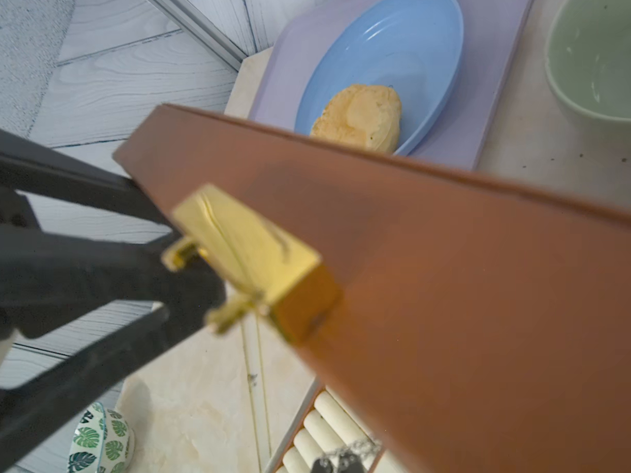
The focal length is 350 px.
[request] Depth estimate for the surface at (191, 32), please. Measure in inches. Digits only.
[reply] 23.8
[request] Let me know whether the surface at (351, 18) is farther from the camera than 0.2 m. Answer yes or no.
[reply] yes
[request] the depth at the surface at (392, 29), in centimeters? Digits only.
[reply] 36.8
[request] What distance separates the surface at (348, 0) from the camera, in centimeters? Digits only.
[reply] 44.6
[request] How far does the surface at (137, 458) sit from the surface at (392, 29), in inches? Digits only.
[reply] 23.2
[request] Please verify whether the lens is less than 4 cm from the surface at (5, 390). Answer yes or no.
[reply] no
